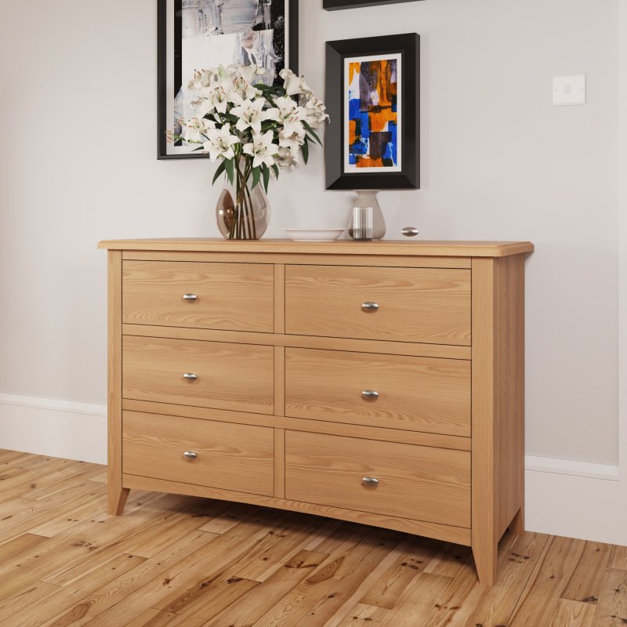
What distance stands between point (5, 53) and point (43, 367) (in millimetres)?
1351

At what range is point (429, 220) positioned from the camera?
2678mm

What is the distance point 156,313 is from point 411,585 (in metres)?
1.15

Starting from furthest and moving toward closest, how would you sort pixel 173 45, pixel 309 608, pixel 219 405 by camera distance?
pixel 173 45, pixel 219 405, pixel 309 608

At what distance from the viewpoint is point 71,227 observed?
3305mm

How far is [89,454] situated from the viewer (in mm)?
3301

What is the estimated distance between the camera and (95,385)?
331 cm

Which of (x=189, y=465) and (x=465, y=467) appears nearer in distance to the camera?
(x=465, y=467)

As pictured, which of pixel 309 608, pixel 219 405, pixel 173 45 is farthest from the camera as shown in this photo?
pixel 173 45

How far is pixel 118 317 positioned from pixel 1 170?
4.09 ft

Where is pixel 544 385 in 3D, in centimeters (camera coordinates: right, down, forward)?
(75, 23, 255)

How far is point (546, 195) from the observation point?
251cm

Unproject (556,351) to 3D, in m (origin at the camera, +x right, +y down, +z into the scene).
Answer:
(0.78, 0.12, 2.53)

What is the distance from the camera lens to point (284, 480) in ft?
8.01

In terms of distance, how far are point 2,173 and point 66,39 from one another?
649mm

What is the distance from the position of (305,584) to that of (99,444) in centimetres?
142

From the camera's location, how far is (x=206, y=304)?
2.50m

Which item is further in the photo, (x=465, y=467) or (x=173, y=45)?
(x=173, y=45)

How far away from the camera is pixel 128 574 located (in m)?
2.22

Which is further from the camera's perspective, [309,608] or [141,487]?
[141,487]

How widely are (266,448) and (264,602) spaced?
1.69 feet

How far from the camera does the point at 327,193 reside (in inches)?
111

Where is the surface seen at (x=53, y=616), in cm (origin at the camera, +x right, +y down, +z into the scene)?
(-65, 76, 198)
